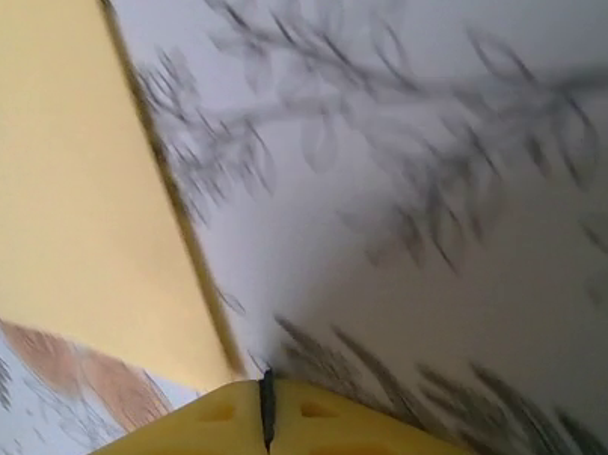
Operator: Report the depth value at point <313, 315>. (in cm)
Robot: It's about 8.2 cm away.
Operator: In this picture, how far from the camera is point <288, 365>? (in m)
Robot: 0.091 m from the camera.
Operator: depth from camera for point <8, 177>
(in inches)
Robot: About 4.7 in.
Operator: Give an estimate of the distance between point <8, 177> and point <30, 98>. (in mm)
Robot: Around 27 mm, point to point.
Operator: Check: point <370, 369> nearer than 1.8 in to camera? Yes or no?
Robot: no
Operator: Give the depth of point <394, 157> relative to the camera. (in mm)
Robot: It's about 63 mm away.
